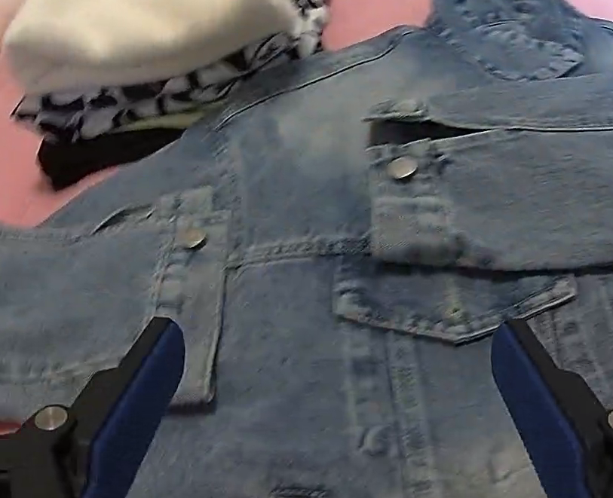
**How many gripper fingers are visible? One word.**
Two

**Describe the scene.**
A blue denim garment lies spread out with its sleeves folded across the front. Behind it on a pink surface is a stack of folded fabric, with cream on top and black-and-white patterned cloth beneath. Dark gripper parts with blue pads show at the bottom corners.

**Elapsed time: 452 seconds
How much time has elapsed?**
452 seconds

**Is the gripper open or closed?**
It's open.

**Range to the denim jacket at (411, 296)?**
I'd estimate 22.5 cm.

